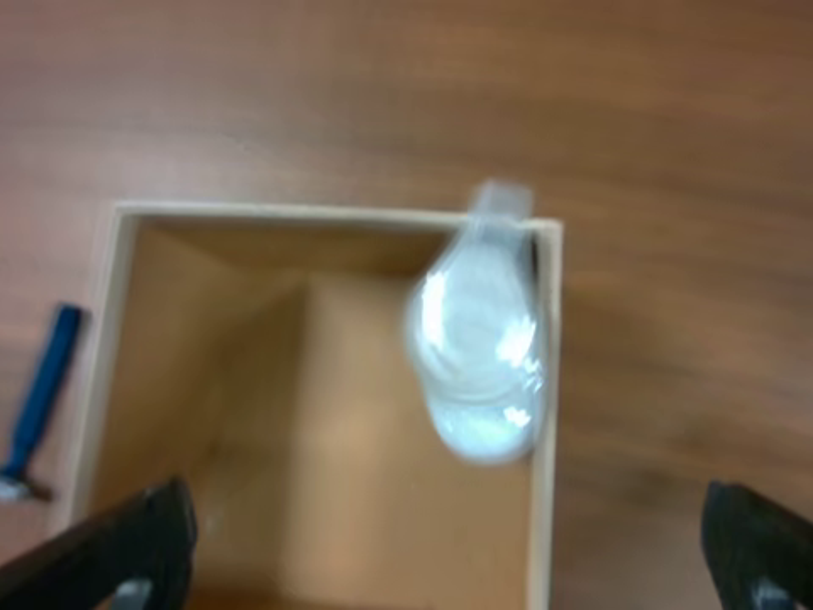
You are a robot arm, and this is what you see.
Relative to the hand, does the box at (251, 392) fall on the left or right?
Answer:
left
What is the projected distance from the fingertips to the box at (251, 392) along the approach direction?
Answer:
0.193 m
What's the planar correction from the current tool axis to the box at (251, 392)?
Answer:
0.122 m to the left / 0.106 m down
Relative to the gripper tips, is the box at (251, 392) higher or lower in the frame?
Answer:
higher
